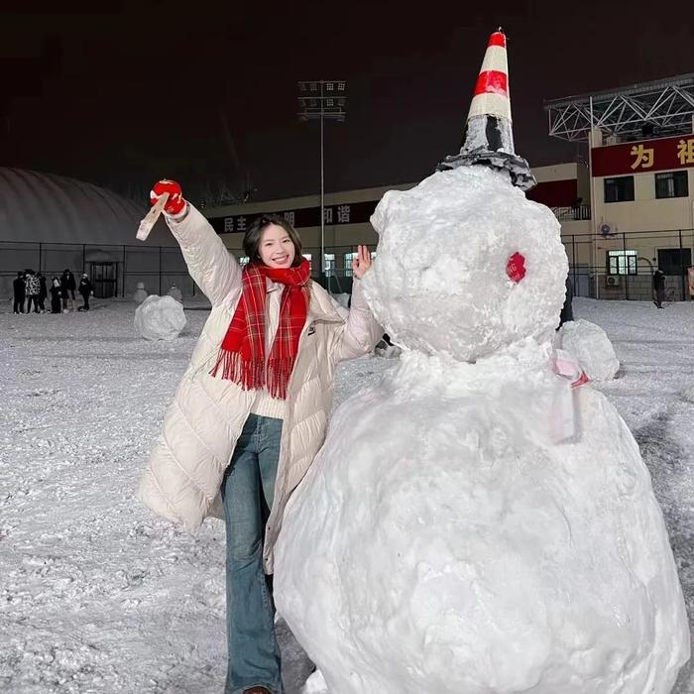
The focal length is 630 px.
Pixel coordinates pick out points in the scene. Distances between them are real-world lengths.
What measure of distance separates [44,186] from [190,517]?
35584 mm

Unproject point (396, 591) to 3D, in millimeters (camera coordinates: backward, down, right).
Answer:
(-1475, 570, 114)

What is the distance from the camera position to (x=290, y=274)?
2240mm

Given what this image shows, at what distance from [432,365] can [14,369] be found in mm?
8838

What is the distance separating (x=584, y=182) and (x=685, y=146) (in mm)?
4135

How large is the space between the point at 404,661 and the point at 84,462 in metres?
4.06

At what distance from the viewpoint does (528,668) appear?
1378 mm

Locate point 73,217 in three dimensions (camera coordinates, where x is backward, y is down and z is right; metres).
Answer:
(-31.83, -6.51, -13.74)

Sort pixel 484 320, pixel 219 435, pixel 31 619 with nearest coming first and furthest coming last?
pixel 484 320
pixel 219 435
pixel 31 619

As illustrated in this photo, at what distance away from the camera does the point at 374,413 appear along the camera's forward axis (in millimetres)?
1708

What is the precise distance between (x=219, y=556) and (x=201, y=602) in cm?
46

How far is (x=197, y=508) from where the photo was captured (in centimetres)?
225

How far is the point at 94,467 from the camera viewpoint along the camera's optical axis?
478cm

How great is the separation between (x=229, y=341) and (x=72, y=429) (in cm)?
426

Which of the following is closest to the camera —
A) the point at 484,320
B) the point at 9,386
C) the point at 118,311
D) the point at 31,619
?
the point at 484,320

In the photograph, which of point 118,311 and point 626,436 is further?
point 118,311

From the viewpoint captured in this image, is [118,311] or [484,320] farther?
[118,311]

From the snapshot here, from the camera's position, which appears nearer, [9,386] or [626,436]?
[626,436]

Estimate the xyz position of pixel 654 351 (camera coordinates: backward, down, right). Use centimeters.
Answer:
(-1034, 7, 503)

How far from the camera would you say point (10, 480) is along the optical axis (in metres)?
4.46

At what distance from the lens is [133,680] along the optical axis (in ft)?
7.81

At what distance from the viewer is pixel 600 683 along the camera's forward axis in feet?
4.84

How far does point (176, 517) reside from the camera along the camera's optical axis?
2.28 meters
